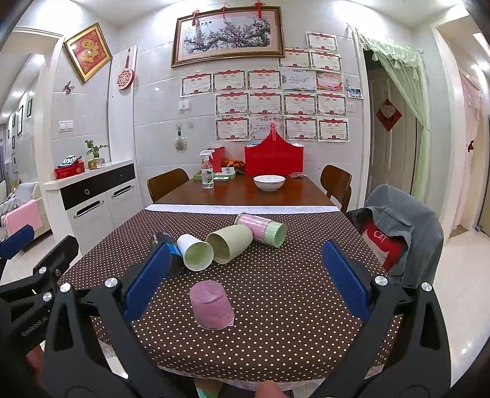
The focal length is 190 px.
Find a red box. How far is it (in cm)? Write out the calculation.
Pixel: (274, 158)
Edges: (244, 149), (303, 149)
Size in the image = 303 - 244 = 59 px
Actual size ≈ 41.7 cm
Depth = focal length * actual size / size in the image = 190 * 41.7 / 59 = 134.3 cm
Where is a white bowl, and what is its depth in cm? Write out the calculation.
Pixel: (269, 182)
Edges: (254, 183), (284, 183)
Size in the image = 284 - 254 = 30 px
Actual size ≈ 15.2 cm
Depth = focal length * actual size / size in the image = 190 * 15.2 / 30 = 96.3 cm
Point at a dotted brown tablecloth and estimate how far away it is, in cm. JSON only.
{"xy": [291, 294], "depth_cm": 32.1}
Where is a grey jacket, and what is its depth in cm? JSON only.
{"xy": [404, 223], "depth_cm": 51.0}
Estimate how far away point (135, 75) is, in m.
1.372
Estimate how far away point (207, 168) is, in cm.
105.2
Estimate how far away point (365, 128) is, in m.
1.340
